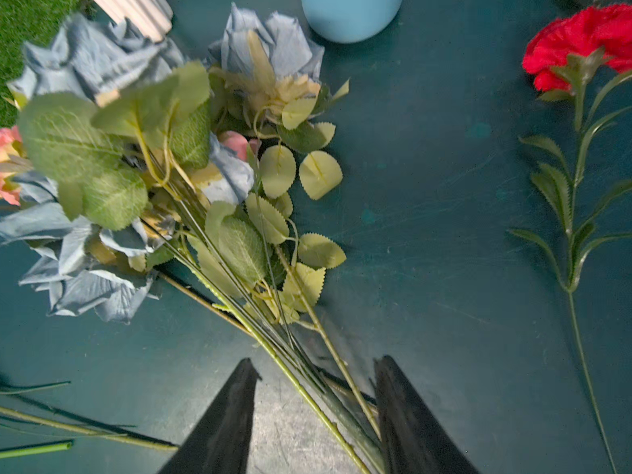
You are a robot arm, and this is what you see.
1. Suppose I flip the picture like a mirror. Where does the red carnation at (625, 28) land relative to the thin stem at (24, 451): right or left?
left
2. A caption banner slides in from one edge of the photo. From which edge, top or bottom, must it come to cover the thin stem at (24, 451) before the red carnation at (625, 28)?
bottom
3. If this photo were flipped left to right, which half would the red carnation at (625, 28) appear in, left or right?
left
